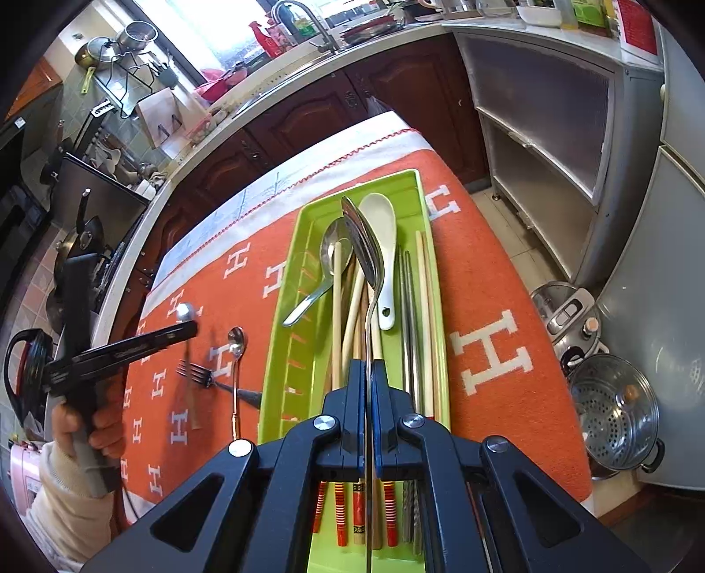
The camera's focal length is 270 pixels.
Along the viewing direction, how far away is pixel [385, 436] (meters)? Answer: About 0.074 meters.
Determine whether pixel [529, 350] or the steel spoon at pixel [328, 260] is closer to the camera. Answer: Pixel [529, 350].
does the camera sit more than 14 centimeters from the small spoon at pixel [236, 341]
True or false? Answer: True.
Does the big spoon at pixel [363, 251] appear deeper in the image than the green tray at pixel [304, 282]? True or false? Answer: False.
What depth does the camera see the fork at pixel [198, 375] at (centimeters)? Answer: About 27.1 centimeters.
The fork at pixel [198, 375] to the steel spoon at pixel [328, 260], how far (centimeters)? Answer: About 20.9 centimeters.
